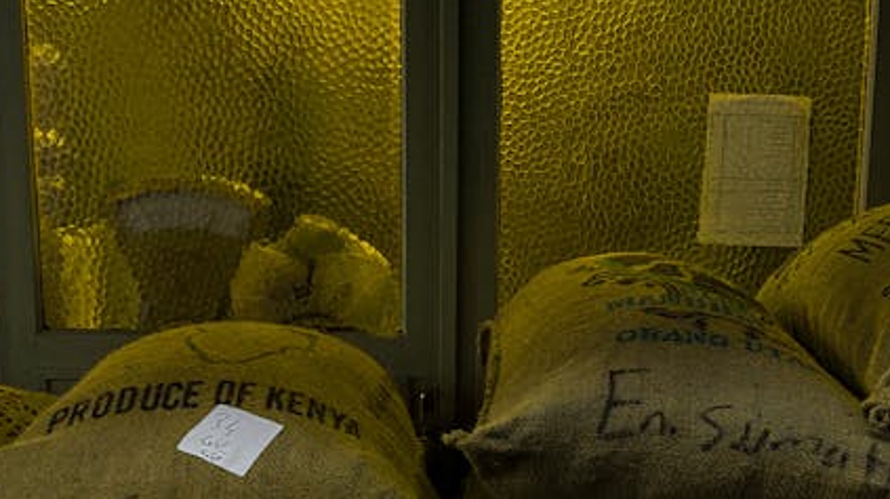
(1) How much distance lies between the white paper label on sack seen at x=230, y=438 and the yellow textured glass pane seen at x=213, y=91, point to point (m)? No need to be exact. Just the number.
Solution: 1.6
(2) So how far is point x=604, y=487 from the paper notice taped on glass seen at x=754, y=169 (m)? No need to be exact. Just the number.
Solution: 1.7
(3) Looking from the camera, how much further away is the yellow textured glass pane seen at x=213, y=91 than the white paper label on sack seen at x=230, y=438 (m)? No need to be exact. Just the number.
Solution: 1.4
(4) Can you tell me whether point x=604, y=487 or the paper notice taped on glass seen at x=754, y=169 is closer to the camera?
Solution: point x=604, y=487
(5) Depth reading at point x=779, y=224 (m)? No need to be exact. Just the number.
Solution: 3.6
